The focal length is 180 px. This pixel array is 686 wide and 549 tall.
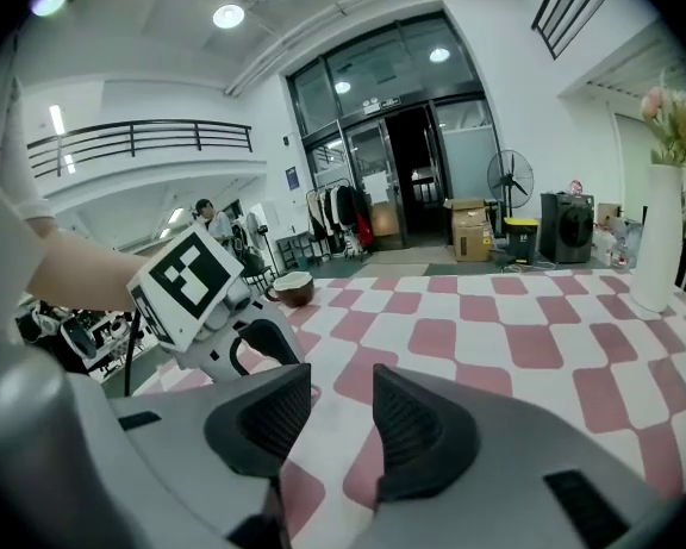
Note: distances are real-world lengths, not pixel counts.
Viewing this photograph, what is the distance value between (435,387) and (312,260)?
12.872 ft

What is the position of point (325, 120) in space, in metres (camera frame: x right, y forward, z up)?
(-0.342, 2.947, 3.030)

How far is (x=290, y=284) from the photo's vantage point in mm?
422

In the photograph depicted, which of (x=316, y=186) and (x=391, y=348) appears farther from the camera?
(x=316, y=186)

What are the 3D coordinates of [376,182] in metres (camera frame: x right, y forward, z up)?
(0.610, 3.046, 1.659)

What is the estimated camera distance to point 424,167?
2795 millimetres

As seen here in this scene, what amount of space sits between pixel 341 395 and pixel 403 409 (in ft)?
0.49

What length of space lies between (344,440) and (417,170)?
12.013 ft

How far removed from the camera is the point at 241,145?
315.6 centimetres

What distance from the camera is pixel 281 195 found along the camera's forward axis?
370.9cm

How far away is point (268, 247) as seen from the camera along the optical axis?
3532mm

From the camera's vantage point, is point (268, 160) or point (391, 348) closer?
point (391, 348)

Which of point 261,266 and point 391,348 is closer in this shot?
point 391,348

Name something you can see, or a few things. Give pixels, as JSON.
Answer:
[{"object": "white vase", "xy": [655, 260]}]

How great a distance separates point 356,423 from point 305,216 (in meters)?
3.83

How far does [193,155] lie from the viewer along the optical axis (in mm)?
2226

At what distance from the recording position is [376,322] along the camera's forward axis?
308 mm

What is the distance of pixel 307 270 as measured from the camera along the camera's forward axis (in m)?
3.48
